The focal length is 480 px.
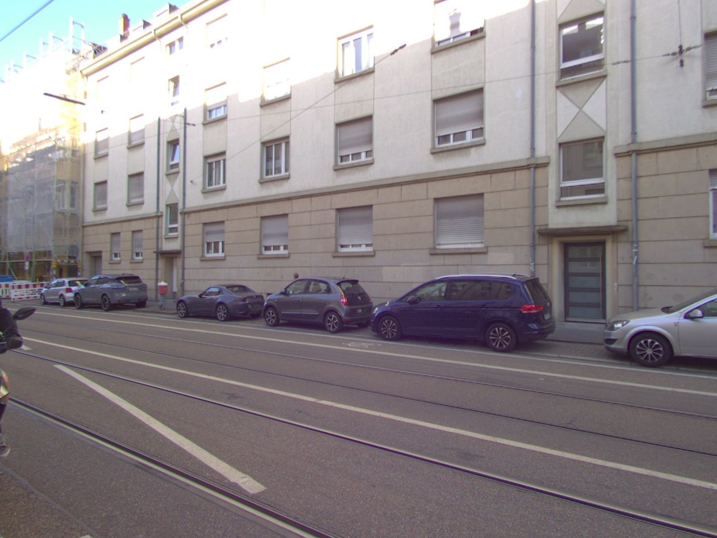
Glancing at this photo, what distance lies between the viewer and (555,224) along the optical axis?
1368 centimetres

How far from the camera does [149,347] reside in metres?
9.80

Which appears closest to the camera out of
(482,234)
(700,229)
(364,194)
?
(700,229)

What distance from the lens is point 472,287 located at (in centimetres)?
1165

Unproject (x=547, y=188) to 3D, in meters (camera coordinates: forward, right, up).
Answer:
(13.80, 5.34, 2.22)

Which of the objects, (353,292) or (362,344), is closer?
(362,344)

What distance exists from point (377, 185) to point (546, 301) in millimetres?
8172

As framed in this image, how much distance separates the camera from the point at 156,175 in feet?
83.6

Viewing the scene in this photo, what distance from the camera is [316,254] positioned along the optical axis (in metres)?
18.7

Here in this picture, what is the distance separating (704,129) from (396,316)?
8.50m

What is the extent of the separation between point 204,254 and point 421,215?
39.3 feet

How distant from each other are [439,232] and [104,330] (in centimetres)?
1057

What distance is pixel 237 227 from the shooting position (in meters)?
21.4

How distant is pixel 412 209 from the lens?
53.3ft

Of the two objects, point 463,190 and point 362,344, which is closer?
point 362,344

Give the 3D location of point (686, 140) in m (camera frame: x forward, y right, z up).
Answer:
(11.87, 7.85, 2.99)

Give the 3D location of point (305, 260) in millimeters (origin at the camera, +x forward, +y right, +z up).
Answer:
(18968, -2126, 333)

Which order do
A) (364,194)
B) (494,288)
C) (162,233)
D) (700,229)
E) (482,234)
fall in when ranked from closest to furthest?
(494,288) → (700,229) → (482,234) → (364,194) → (162,233)

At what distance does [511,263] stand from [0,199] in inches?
1542

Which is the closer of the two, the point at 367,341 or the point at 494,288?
the point at 494,288

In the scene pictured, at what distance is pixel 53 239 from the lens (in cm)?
3302

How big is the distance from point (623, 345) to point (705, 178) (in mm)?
5320

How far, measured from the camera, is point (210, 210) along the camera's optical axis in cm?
2248
